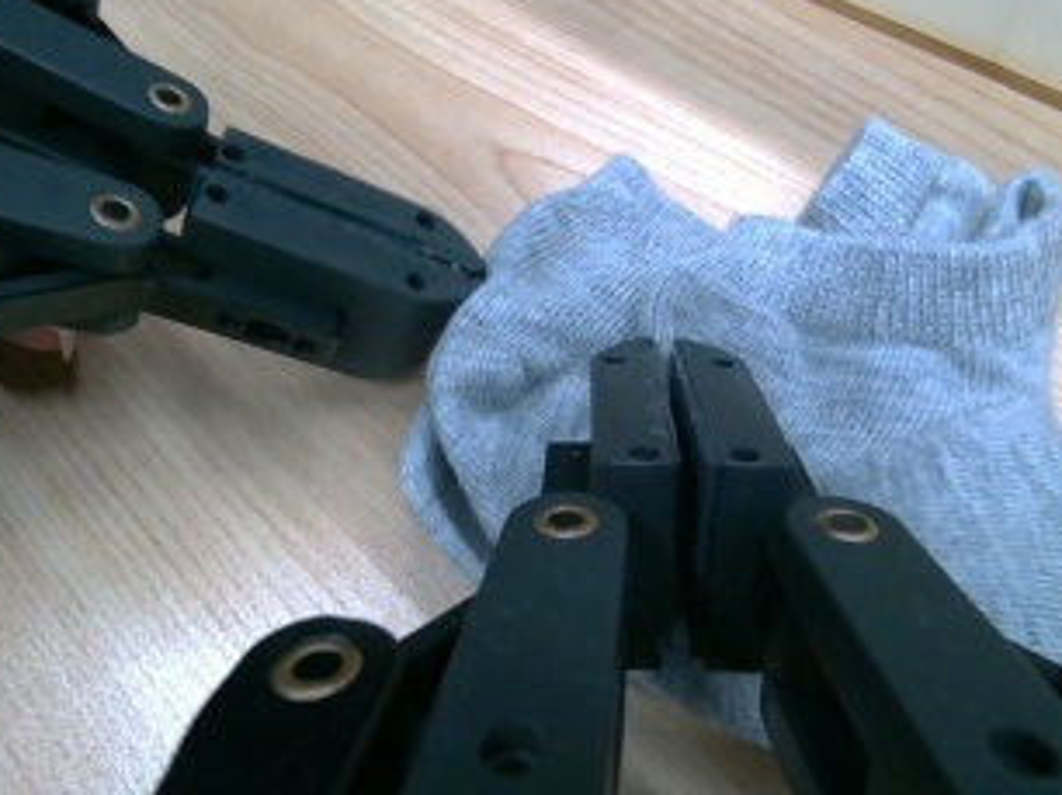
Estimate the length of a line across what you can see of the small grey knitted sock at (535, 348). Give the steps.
Physical span ≈ 5.8 cm
Opposite edges: (424, 521), (646, 177)
Span in the image = √((646 − 424)² + (521 − 177)²) = 409 px
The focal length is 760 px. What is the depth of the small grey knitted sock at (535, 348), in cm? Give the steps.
Distance from the camera = focal length × physical span / span in the image = 760 × 5.8 / 409 = 10.8 cm
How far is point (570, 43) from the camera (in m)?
0.17
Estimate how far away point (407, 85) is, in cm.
16.6
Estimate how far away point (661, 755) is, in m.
0.10
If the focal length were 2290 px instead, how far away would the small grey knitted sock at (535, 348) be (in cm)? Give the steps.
Distance from the camera = focal length × physical span / span in the image = 2290 × 5.8 / 409 = 32.5 cm
